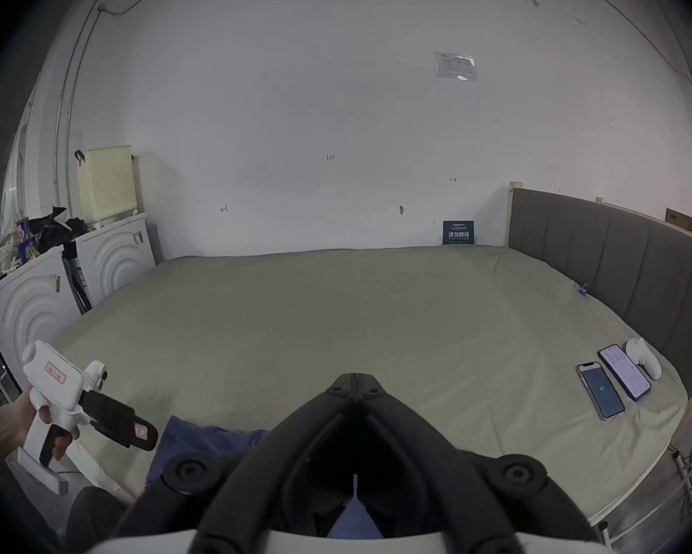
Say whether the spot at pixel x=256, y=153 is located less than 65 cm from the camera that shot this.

no

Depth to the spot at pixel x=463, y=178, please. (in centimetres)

103.1 cm

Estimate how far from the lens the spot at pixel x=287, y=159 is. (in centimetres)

108.2 cm

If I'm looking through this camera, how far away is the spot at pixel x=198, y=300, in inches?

28.8 in

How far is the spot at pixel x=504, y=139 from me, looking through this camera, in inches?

35.8 in

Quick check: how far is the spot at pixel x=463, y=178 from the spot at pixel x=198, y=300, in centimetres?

128.8 cm

